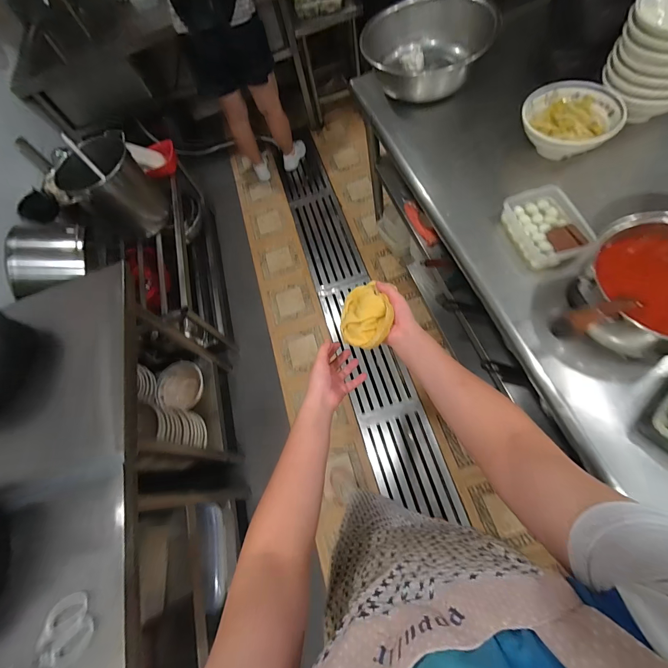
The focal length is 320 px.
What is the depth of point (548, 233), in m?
0.715
